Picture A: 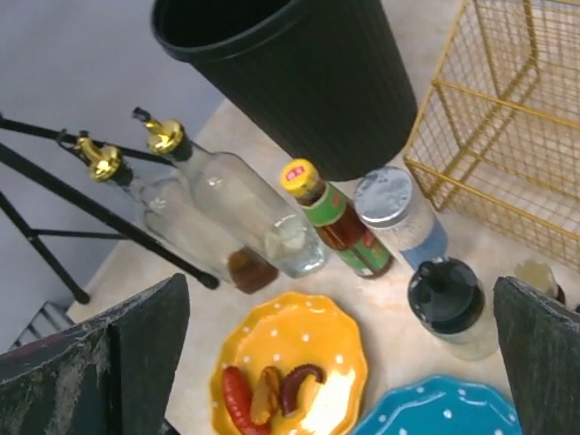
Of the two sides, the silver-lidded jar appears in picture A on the right.
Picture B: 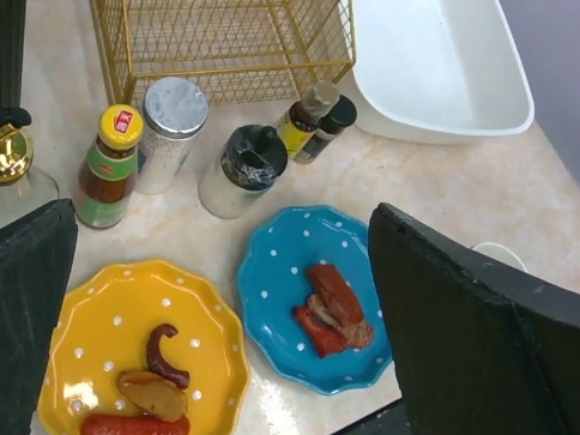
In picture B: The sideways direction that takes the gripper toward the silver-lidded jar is left.
